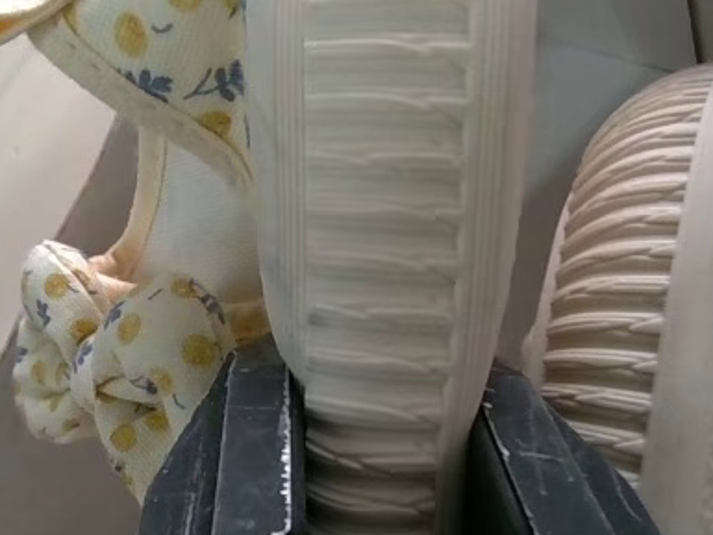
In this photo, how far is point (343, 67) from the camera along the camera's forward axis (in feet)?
0.22

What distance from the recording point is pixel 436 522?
0.224 feet

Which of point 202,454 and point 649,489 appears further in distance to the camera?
point 649,489

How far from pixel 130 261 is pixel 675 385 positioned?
85 mm

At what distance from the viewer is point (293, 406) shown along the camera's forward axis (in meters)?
0.07

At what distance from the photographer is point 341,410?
0.07 m

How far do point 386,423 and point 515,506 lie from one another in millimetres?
14

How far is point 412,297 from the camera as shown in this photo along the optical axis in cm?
6.7

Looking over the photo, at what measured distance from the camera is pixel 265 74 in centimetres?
7.0

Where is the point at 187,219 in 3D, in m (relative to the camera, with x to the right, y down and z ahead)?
(-0.026, -0.007, 0.111)

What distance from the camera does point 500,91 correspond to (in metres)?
0.07

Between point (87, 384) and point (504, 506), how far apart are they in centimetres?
7.0

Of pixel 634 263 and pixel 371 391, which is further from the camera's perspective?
pixel 634 263

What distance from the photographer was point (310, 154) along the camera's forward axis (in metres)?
0.07

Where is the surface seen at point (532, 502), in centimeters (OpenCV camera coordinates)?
(1.5, 2.0, 6.1)

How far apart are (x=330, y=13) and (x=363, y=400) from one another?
1.38 inches

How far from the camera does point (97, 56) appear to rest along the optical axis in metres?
0.10

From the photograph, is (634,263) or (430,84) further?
(634,263)

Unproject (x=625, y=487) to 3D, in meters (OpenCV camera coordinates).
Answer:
(0.023, 0.019, 0.062)
